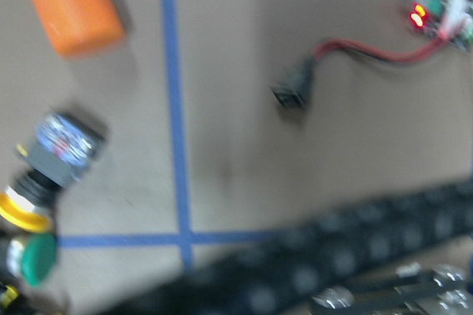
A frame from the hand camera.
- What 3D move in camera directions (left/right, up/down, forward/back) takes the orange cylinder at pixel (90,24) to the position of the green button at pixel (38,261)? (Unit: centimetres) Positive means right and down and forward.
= [-4.7, 16.8, 2.1]
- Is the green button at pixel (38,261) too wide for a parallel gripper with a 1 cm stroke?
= Yes.
